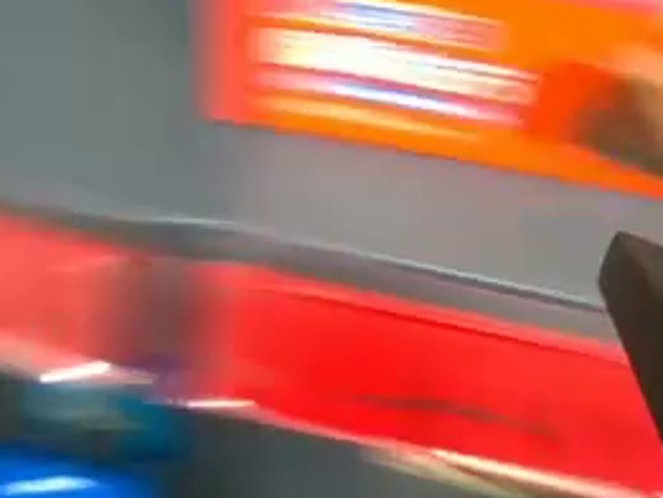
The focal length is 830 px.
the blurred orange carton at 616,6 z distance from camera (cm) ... 19.5
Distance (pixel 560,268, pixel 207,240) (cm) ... 8.7
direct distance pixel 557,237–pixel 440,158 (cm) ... 3.7
